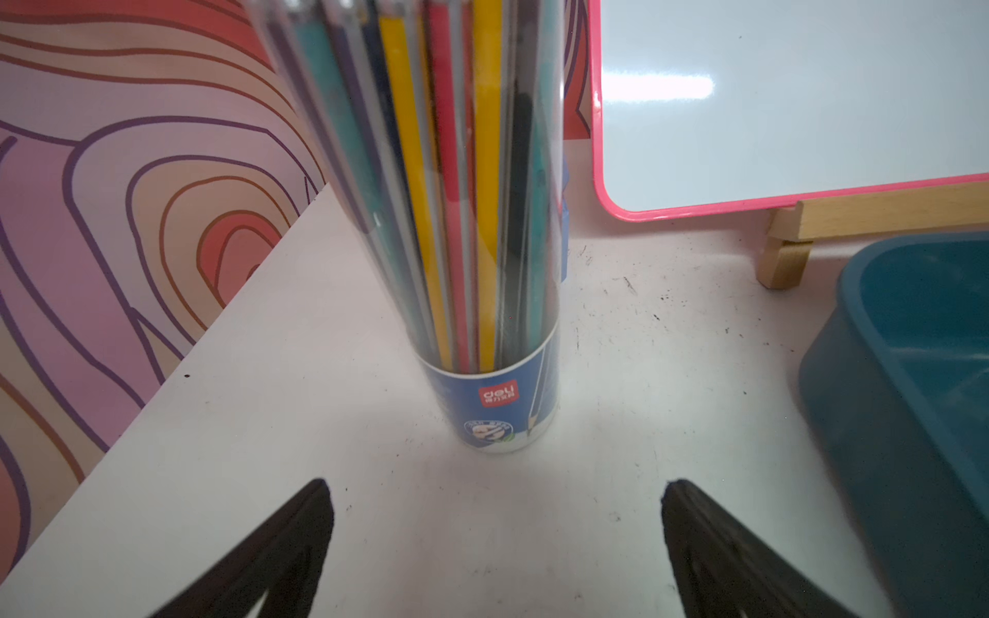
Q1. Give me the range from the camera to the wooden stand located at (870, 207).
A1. 174 millimetres.

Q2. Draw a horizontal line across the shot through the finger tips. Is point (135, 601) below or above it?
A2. Below.

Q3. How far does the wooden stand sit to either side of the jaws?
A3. Right: 189 millimetres.

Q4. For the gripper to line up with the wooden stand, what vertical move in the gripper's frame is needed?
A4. Up: 50 millimetres.

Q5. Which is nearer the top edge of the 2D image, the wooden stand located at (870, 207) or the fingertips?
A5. The wooden stand located at (870, 207).

